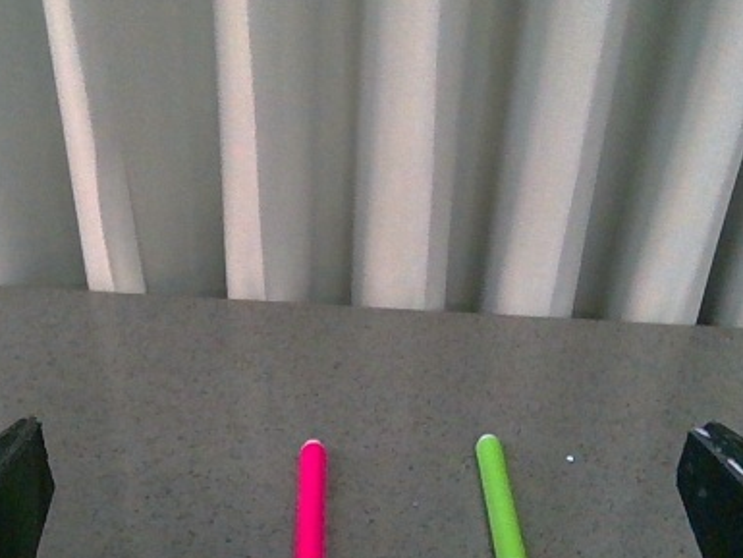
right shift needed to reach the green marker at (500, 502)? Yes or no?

Yes.

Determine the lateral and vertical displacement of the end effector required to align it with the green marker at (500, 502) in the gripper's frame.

Right: 0.112 meters; down: 0.263 meters.

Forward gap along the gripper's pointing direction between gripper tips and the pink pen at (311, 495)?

0.243 meters.

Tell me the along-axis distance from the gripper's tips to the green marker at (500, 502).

0.238 meters.

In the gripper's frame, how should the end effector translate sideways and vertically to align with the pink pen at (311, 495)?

Right: 0.004 meters; down: 0.263 meters.

